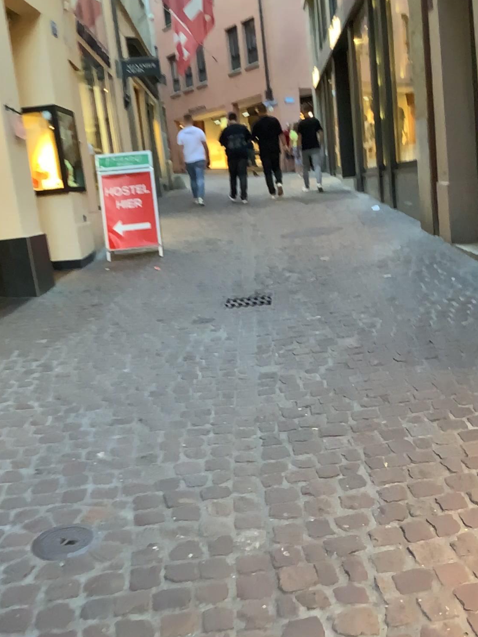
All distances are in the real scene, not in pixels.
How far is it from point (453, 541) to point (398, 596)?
28cm

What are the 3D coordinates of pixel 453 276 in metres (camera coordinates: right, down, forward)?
(1.54, -0.30, 4.97)

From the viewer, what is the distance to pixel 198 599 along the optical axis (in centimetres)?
185

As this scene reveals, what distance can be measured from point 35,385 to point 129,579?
192 cm

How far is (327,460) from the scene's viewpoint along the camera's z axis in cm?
253

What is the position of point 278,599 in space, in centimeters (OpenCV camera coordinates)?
(10, 74, 181)

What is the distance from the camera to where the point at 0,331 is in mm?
4854

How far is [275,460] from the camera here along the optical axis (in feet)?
8.53

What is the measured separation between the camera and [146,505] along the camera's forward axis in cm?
235

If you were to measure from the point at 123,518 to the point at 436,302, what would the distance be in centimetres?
276

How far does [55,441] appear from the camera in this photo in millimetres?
2945

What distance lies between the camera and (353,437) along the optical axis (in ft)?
8.80

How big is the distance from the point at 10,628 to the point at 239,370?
202cm

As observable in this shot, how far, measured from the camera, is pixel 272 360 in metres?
3.72

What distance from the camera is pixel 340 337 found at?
12.9 ft

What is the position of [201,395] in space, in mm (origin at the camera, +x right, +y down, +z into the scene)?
(-184, 375, 3334)
